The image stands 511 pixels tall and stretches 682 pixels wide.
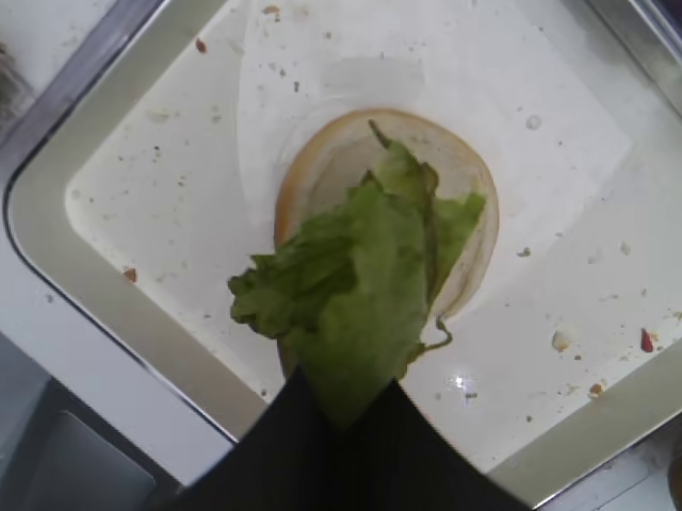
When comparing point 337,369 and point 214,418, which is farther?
point 214,418

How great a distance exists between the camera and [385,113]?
0.20 meters

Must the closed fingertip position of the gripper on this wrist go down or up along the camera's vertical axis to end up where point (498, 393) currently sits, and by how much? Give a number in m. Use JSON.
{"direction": "down", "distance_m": 0.038}

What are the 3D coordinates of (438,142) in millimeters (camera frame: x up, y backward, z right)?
(36, -195, 35)

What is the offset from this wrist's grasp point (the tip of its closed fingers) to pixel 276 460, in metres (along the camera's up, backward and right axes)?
(0.002, 0.047, -0.009)

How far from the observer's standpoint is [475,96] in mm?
204

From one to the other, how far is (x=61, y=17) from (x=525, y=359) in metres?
0.24

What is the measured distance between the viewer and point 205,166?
21.8 centimetres

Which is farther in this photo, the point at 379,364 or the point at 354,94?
the point at 354,94

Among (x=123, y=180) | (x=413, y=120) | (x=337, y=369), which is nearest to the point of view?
(x=337, y=369)

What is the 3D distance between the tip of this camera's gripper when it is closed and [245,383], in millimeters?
142

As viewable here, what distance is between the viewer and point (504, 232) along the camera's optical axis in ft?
0.72

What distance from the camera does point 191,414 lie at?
10.16 inches

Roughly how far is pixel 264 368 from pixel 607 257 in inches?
6.27

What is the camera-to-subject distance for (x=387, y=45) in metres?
0.20

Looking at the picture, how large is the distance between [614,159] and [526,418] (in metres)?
0.12

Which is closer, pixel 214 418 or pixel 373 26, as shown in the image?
pixel 373 26

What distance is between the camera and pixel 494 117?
0.21m

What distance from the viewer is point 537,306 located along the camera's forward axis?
0.23m

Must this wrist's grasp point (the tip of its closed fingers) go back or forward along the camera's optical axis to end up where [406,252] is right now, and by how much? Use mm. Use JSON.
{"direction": "back", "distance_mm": 21}

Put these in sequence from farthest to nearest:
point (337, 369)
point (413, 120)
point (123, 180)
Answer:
1. point (123, 180)
2. point (413, 120)
3. point (337, 369)

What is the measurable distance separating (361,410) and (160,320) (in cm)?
16.9

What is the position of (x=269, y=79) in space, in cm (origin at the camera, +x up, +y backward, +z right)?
(6.4, -20.7, -3.0)

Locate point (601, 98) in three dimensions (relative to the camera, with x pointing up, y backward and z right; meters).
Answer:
(0.054, -0.202, 0.099)

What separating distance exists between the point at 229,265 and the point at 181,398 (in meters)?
0.06

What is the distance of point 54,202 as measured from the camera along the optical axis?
0.735 ft

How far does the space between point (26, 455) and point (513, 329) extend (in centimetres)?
43.9
